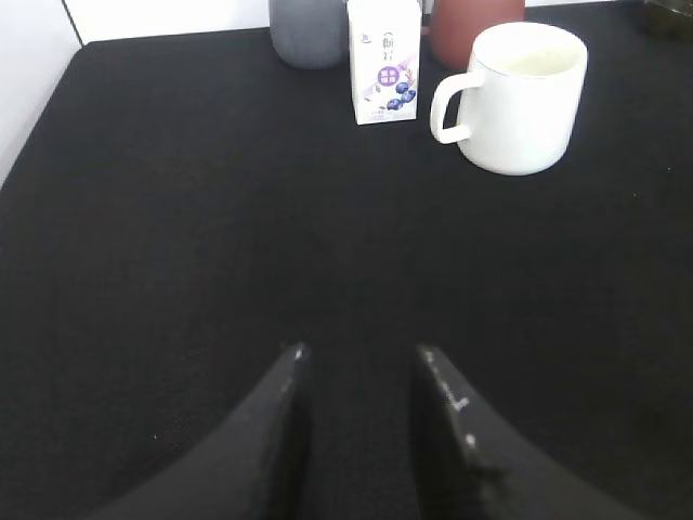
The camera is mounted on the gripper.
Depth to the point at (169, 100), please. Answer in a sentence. The scene depth at the point at (169, 100) is 52.0 centimeters.
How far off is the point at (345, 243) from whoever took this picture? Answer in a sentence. The point at (345, 243) appears at a camera distance of 38.1 centimeters.
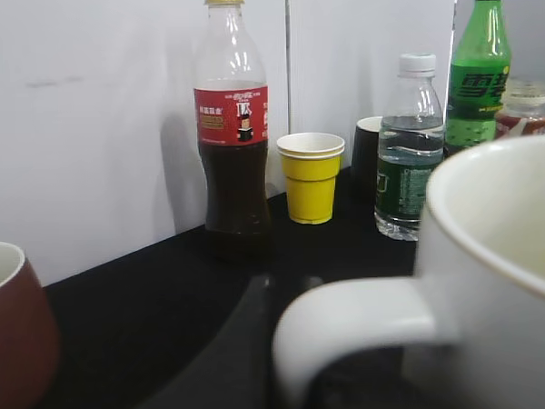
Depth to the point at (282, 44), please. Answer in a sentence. The scene depth at the point at (282, 44) is 50.1 centimeters.
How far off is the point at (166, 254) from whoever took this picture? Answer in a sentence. The point at (166, 254) appears at a camera distance of 42.0 centimeters.
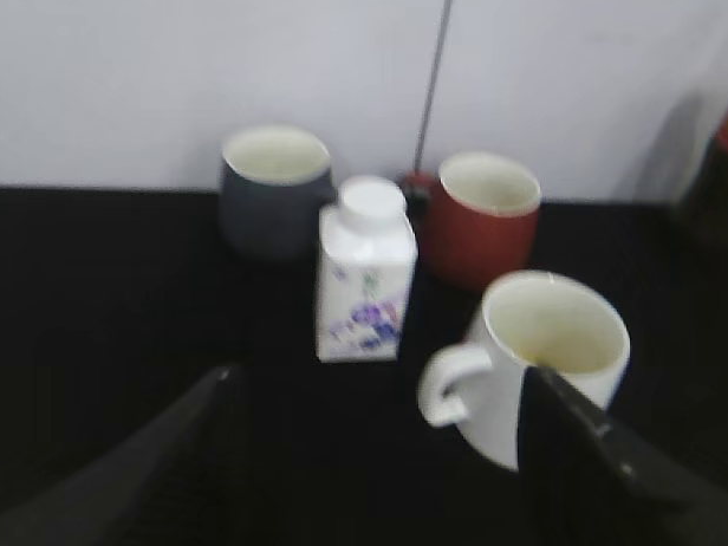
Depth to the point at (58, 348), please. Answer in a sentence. The scene depth at the point at (58, 348) is 39.4 centimeters.
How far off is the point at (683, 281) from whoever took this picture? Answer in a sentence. The point at (683, 281) appears at a camera distance of 51.3 centimeters.
